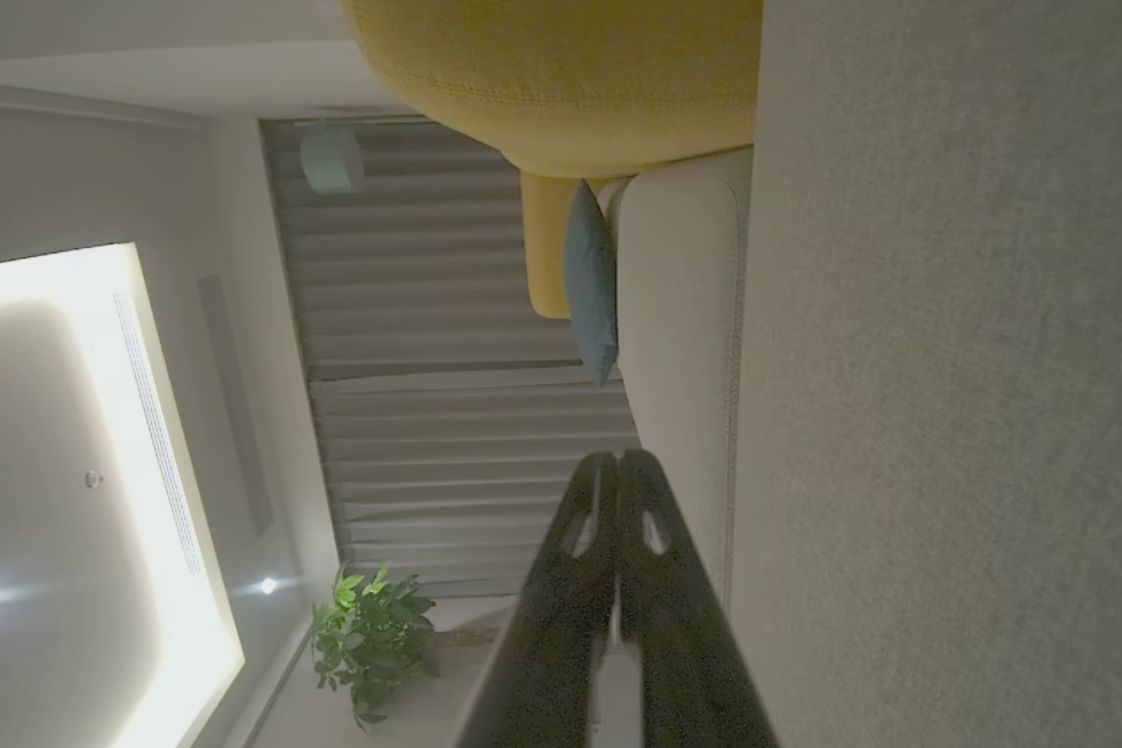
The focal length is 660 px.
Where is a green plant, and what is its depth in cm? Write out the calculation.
Location: (371, 631)
Edges: (317, 685), (421, 597)
Size in pixels = √((421 - 317)² + (685 - 597)²) = 136 px
Actual size ≈ 69.8 cm
Depth = focal length × actual size / size in pixels = 660 × 69.8 / 136 = 338.7 cm
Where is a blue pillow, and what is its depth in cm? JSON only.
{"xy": [590, 255], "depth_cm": 177.0}
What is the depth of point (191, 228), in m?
3.261
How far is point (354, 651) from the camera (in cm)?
344.6
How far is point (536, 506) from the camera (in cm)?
421.5
